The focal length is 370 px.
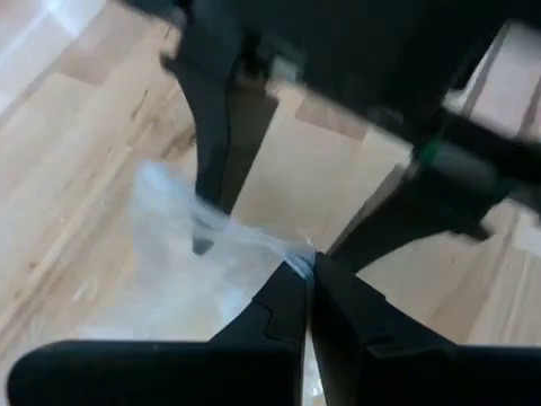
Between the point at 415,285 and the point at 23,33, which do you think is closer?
the point at 415,285

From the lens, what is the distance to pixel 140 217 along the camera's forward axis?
20.3cm

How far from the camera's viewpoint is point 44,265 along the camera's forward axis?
0.193m

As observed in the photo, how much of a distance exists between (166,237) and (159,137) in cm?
6.7

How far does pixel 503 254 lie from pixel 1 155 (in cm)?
29.6

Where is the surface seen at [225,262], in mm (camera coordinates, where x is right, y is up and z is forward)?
(-23, -31, 188)

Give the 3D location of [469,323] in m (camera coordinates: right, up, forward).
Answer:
(0.091, -0.055, 0.168)

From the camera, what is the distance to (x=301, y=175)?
207 mm

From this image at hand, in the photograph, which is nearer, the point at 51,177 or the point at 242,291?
the point at 242,291

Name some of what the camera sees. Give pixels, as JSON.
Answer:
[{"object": "wrapper", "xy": [276, 254]}]

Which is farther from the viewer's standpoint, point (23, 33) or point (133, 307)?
point (23, 33)

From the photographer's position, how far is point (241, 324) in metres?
0.064

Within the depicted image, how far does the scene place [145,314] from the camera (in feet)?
0.589

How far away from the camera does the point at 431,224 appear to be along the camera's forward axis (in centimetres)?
11.0

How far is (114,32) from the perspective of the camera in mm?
270

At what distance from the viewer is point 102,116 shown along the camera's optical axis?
23.6cm

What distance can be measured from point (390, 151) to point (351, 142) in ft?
0.075
